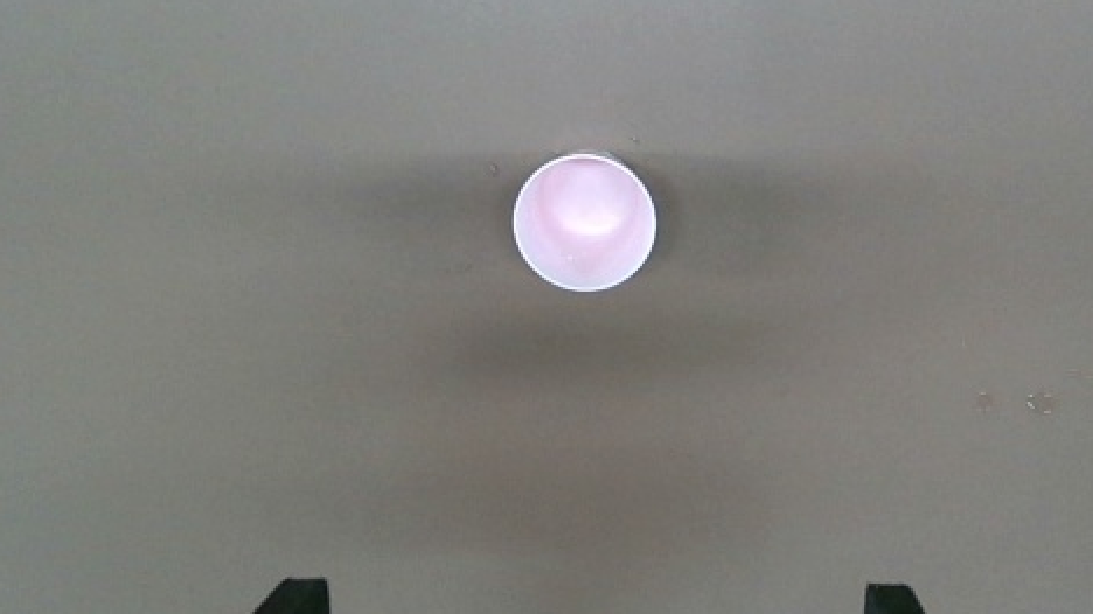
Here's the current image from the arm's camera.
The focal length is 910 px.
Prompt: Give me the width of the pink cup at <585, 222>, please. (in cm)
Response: Something like 8.5 centimeters.

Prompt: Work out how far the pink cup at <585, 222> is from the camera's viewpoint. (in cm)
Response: Depth: 56.6 centimeters.

